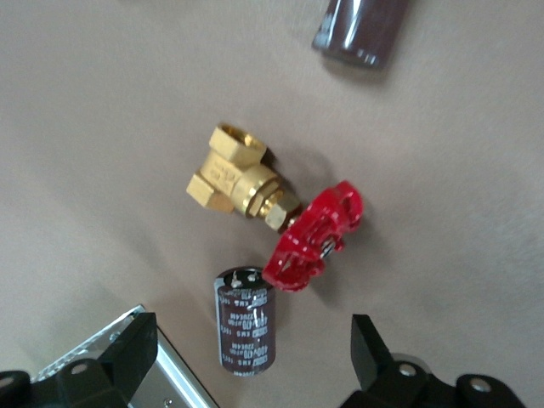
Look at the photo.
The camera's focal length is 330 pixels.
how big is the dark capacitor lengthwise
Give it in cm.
I make the dark capacitor about 5.3cm.
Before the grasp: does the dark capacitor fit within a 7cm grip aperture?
yes
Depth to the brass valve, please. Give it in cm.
The brass valve sits about 13.9cm away.
